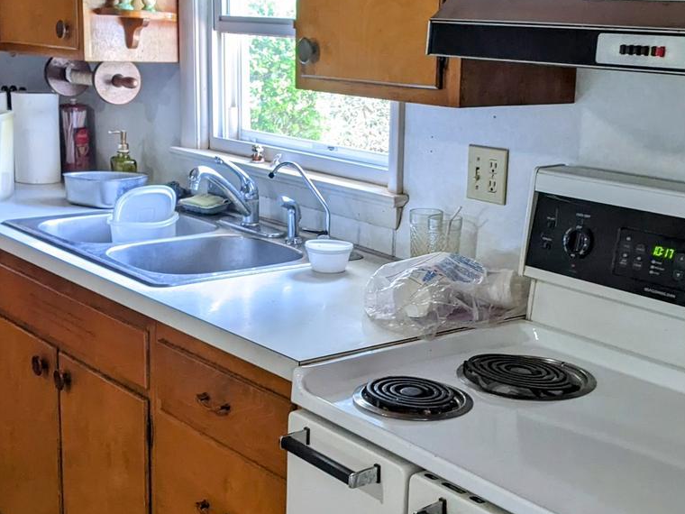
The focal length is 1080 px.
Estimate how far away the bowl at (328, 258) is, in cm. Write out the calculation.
Edge pixels: (304, 248), (353, 248)
Actual size: about 11.1 cm
Size in pixels = 353 - 304 = 49 px
Distance = focal length * actual size / size in pixels = 1080 * 11.1 / 49 = 244.7 cm
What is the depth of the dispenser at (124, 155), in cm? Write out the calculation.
Edge pixels: (123, 130), (123, 172)
Actual size: about 13.4 cm
Size in pixels = 172 - 130 = 42 px
Distance = focal length * actual size / size in pixels = 1080 * 13.4 / 42 = 344.6 cm
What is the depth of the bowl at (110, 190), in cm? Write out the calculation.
Edge pixels: (63, 179), (146, 183)
Actual size: about 24.4 cm
Size in pixels = sqrt((146 - 63)^2 + (183 - 179)^2) = 83 px
Distance = focal length * actual size / size in pixels = 1080 * 24.4 / 83 = 317.5 cm
